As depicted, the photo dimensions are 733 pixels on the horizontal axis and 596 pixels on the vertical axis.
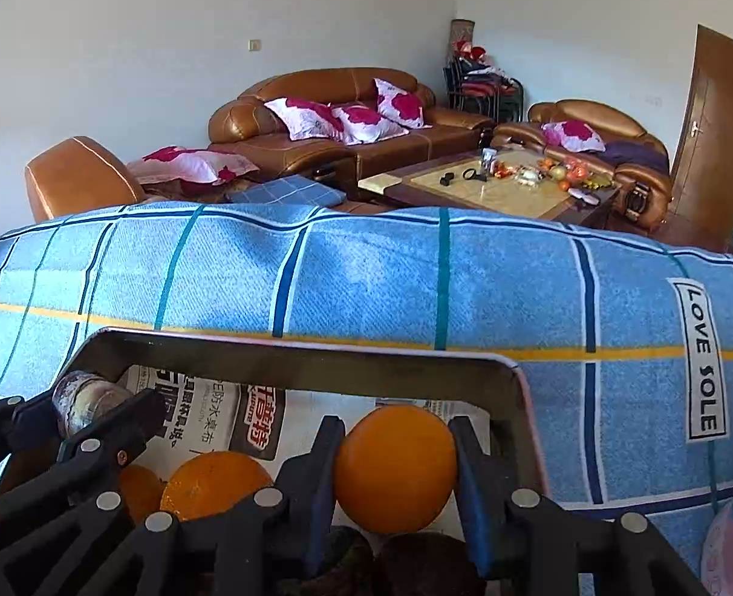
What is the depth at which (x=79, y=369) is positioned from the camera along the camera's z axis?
0.14m

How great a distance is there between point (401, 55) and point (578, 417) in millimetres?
3795

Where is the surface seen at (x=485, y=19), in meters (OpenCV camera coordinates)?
(1.230, -3.153, 3.124)

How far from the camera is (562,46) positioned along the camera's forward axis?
2.77m

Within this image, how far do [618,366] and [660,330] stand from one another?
36 millimetres

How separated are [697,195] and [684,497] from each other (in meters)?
4.18

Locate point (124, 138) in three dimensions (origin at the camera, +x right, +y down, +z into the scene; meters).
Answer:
(-1.469, -0.988, 1.748)

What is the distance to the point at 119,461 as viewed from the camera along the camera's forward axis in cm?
9.3

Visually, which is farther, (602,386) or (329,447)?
(602,386)

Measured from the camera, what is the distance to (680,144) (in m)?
2.46

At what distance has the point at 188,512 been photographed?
9.3 cm

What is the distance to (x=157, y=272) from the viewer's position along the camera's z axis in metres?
0.20

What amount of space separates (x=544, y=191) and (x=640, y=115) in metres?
2.67

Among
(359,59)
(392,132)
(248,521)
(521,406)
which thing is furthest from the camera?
(359,59)

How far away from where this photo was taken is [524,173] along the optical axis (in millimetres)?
1527

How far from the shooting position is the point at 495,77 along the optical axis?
301.8 centimetres

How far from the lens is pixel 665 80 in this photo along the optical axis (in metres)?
2.25

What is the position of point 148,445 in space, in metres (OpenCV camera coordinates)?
(-0.107, 0.068, 0.147)

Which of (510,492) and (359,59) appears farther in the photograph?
(359,59)

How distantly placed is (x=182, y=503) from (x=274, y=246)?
0.14 metres

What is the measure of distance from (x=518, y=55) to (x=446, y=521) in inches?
170.64

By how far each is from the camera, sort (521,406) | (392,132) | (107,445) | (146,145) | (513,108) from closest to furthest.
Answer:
(107,445) < (521,406) < (146,145) < (392,132) < (513,108)

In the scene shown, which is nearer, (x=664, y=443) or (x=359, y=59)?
(x=664, y=443)
